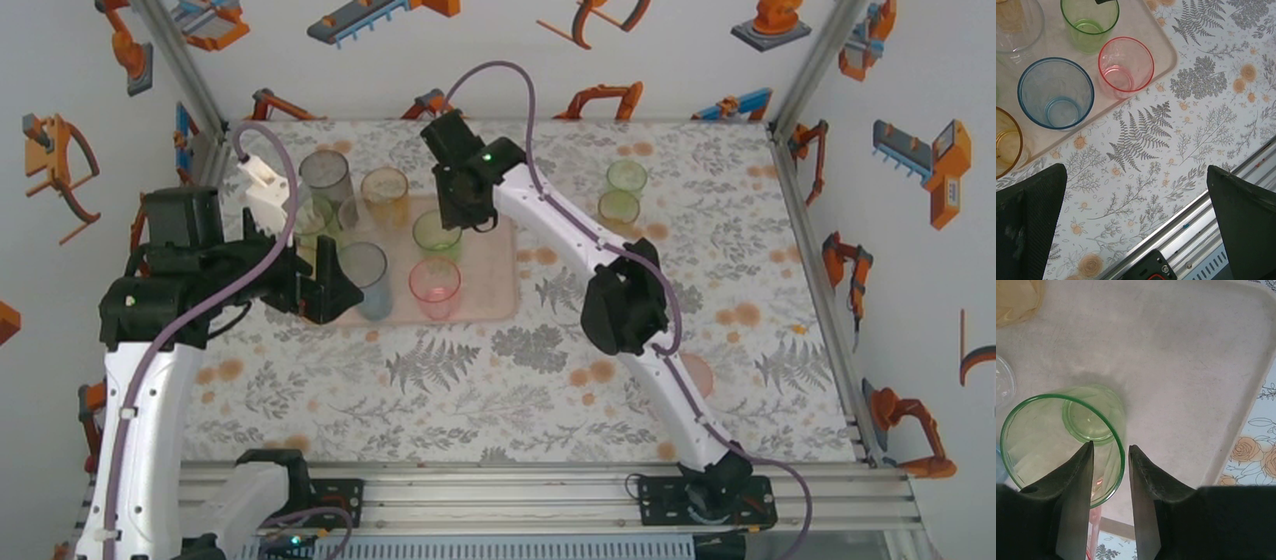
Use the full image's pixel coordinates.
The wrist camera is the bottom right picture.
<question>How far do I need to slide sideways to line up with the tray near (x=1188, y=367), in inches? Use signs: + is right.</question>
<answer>2.6</answer>
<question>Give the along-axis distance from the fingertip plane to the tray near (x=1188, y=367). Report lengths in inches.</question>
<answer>3.3</answer>
